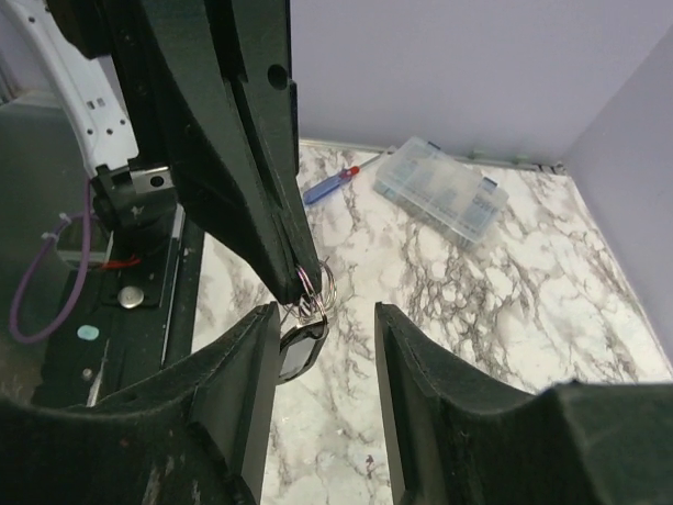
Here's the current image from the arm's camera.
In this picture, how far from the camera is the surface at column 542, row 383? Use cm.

59.0 cm

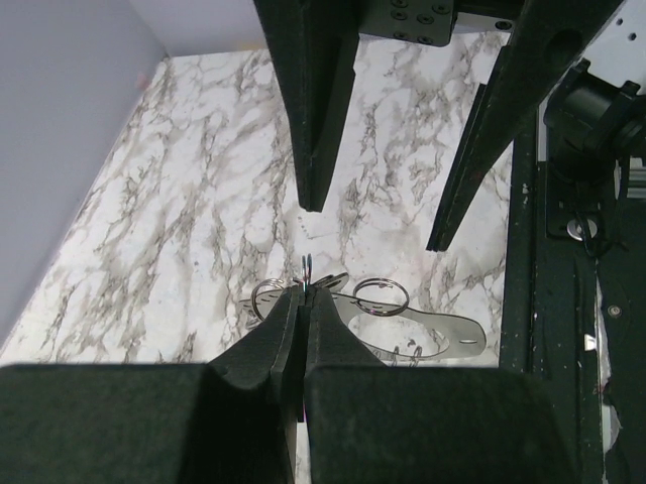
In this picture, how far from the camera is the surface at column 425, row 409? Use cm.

3.1 cm

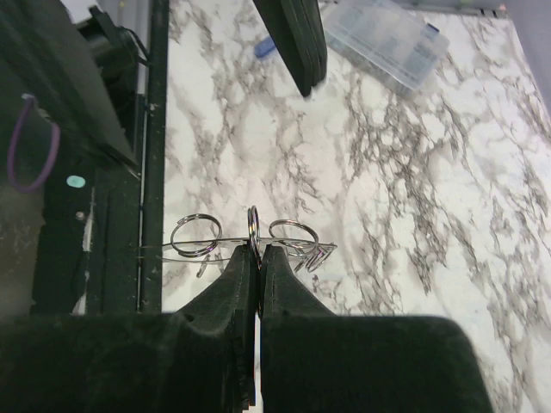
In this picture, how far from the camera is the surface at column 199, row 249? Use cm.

46.4 cm

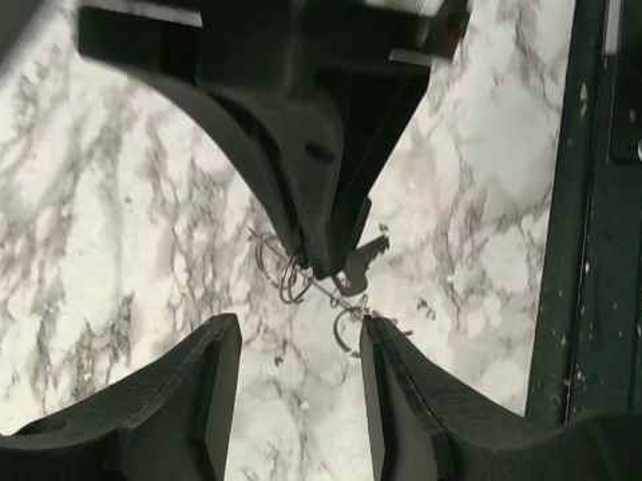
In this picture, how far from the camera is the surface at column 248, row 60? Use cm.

9.5 cm

